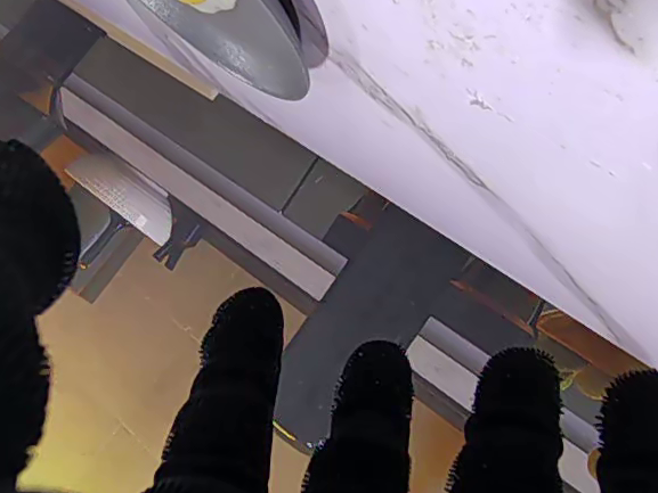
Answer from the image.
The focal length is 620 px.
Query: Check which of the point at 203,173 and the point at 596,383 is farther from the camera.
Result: point at 203,173
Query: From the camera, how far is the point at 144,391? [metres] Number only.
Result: 0.590
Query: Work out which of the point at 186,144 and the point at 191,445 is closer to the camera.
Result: point at 191,445
